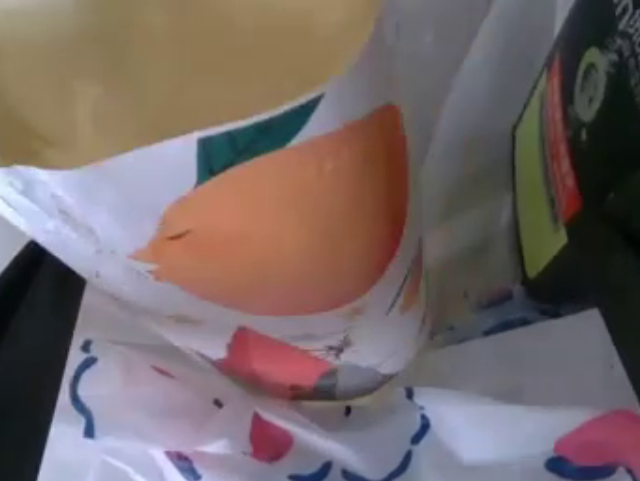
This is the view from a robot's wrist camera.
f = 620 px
Which has more distance from the camera: the surface at 565,226 or the dark package at 624,77?
Options: the surface at 565,226 | the dark package at 624,77
the surface at 565,226
Is the surface at 443,59 at less than 10 centimeters from the camera?
Options: Yes | No
No
If you measured straight from the surface at 565,226 to the surface at 2,341 with a ruler, what would you get?
Options: 23.1 centimeters | 11.2 centimeters
11.2 centimeters
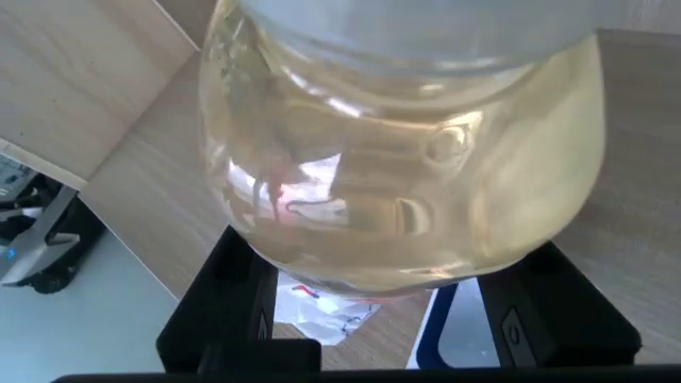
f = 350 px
Which has more distance from the camera: the surface at 351,347 or the surface at 112,272?
Options: the surface at 112,272 | the surface at 351,347
the surface at 112,272
Is the surface at 138,236 at less than 30 centimeters from the camera?
Options: No | Yes
No
If you measured straight from the surface at 138,236 to the surface at 156,146 with a ruler, what would you get?
Options: 16.0 centimeters | 31.4 centimeters | 121.4 centimeters | 61.8 centimeters
16.0 centimeters
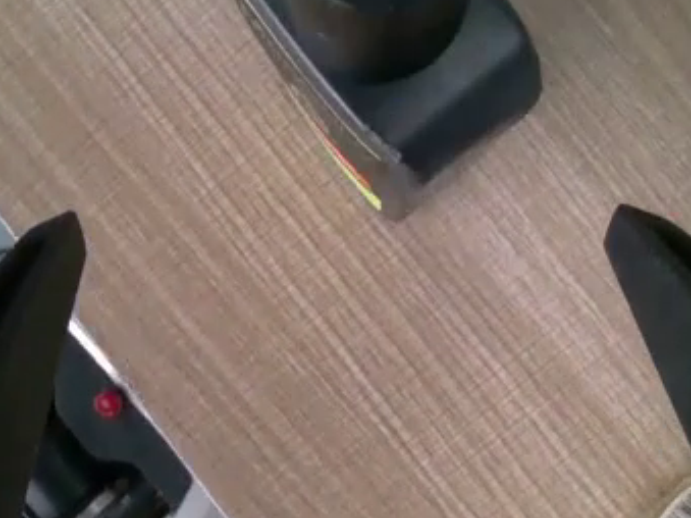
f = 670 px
Which has more distance from the camera: the surface at 200,151 or the surface at 484,37?
Options: the surface at 200,151 | the surface at 484,37
the surface at 200,151
Is the surface at 174,366 at less than 9 centimeters from the camera?
Options: Yes | No
No
If you measured straight from the surface at 455,184 to the surface at 245,109 with a ruler, what would you get?
Options: 5.1 centimeters | 7.3 centimeters
7.3 centimeters
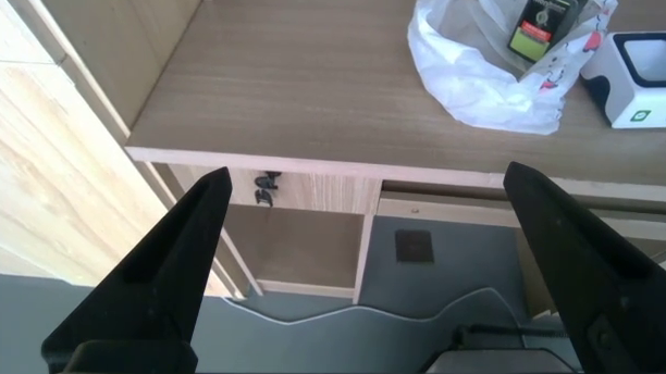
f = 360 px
Which has more distance from the camera: the surface at 507,265 or the bag at 475,66?
Options: the bag at 475,66 | the surface at 507,265
the surface at 507,265
Is the surface at 279,304 at less than 210 centimeters from the camera?
Options: Yes | No
Yes
If you measured straight from the bag at 475,66 to the surface at 124,34 with a ruler, what would you get?
Options: 19.8 centimeters | 40.3 centimeters | 81.8 centimeters
40.3 centimeters
